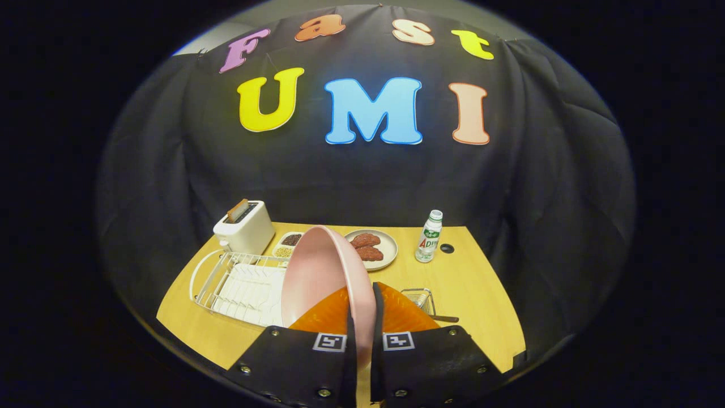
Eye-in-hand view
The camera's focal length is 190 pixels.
Distance of the spot at (282, 237) from the lens? Answer: Roughly 67.4cm.
Distance of the spot at (301, 323) from the lens? Answer: Roughly 8.1cm.
Out of the spot at (386, 246) and the spot at (399, 280), which is closer in? Answer: The spot at (399, 280).
Estimate the distance between the camera and the spot at (231, 210). Answer: Roughly 52.2cm.
how far the spot at (386, 246) from the spot at (301, 323) Answer: Roughly 58.9cm.
The spot at (485, 151) — depth? Answer: Roughly 61.2cm.
How far from the camera would you say the spot at (514, 263) is? Answer: Roughly 67.2cm.
